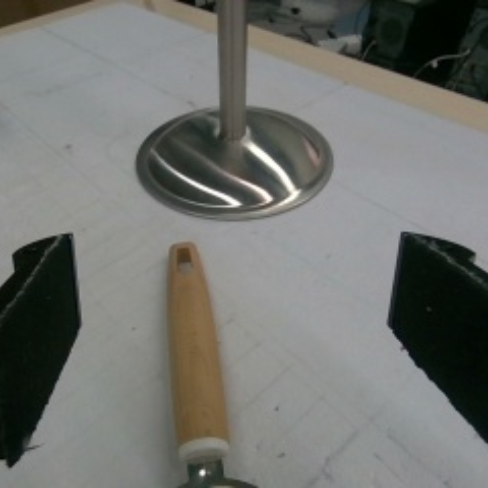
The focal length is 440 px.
**Question:** What's the handle @ (196, 371)'s width in inches?
**Answer:** 0.8 inches

**Question:** How far away from the viewer does the handle @ (196, 371) sit in inches?
**Answer:** 7.5 inches

